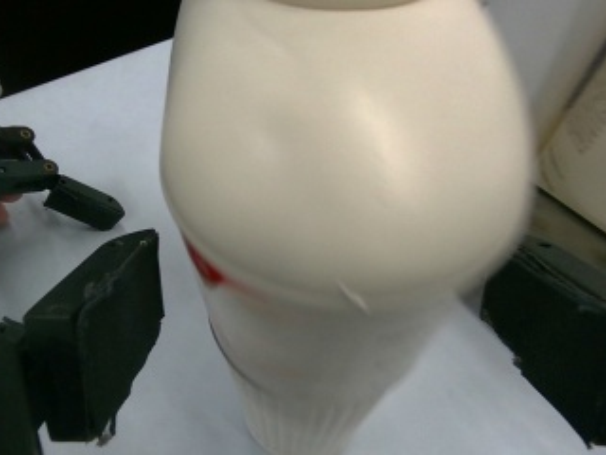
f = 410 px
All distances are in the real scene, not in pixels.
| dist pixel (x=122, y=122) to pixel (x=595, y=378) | 32.3 cm |
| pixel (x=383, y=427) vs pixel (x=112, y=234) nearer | pixel (x=383, y=427) |
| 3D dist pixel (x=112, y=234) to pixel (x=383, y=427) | 18.8 cm |
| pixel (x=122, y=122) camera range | 31.0 cm |
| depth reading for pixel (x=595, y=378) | 6.8 cm |
